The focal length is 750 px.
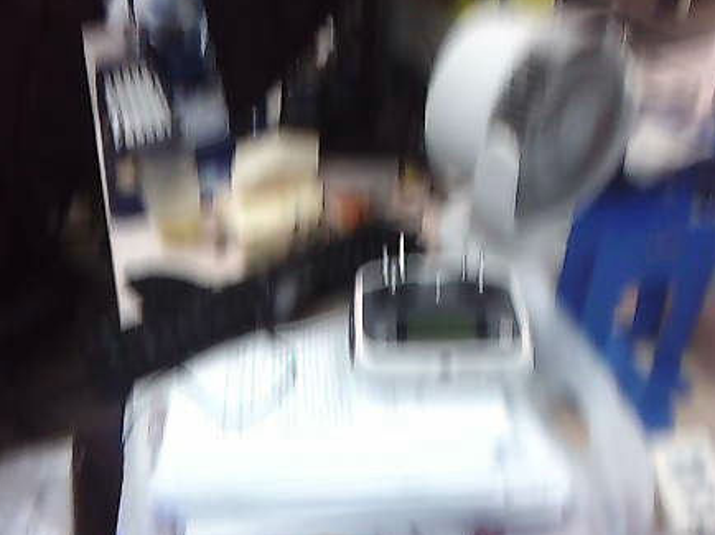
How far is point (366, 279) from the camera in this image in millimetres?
791

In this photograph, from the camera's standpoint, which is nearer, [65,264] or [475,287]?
[475,287]

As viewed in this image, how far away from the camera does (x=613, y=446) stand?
694mm

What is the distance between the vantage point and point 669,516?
0.65 metres

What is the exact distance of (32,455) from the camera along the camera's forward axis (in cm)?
137.7

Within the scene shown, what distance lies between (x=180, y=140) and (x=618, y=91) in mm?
751

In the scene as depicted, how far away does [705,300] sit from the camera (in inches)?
31.53

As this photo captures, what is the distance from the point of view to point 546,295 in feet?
2.65

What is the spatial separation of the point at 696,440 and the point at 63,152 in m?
1.60

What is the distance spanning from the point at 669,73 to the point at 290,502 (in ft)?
3.97

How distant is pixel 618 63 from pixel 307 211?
1.424ft

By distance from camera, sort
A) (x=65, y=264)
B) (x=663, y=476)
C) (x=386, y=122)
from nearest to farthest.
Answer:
(x=663, y=476), (x=386, y=122), (x=65, y=264)

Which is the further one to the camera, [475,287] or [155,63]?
[155,63]

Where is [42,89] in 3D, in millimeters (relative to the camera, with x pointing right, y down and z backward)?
(-662, -372, -1582)

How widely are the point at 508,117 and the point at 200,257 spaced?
0.48 metres

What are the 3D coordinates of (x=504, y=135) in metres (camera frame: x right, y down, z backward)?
(0.156, -0.139, -0.806)

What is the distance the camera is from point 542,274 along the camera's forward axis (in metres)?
0.85

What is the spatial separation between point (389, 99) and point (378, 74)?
54mm

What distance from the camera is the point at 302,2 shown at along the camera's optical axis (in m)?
0.96

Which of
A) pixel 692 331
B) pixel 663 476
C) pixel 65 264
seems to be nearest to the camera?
pixel 663 476

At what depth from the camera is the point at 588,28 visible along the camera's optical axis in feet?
2.71

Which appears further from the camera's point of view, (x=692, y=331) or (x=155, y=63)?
(x=155, y=63)

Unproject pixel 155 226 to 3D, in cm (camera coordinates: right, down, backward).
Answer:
(-28.8, -5.9, -106.7)
